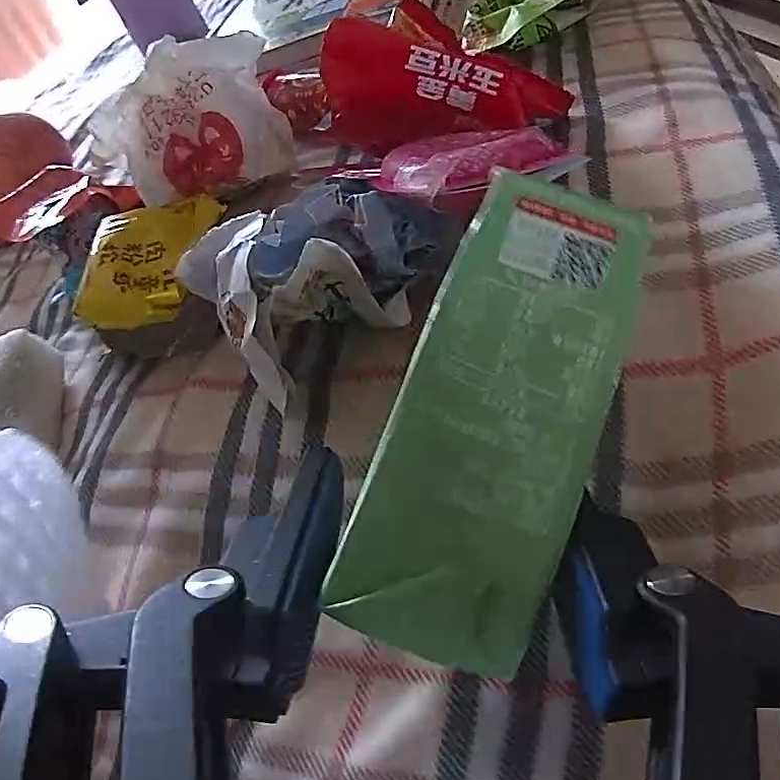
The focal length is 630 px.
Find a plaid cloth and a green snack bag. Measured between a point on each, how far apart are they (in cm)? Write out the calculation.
Plaid cloth: pixel (772, 442), depth: about 12.0 cm
Green snack bag: pixel (461, 520), depth: about 8.9 cm
Offset in the image plane: about 7.0 cm
Depth offset = 12.0 - 8.9 = 3.1 cm
Total distance = sqrt(offset in the image plane^2 + depth offset^2) = sqrt(7.0^2 + 3.1^2) = 7.7 cm
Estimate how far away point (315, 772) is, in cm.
10.8
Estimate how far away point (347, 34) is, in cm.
17.4
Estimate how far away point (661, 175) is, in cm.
18.2
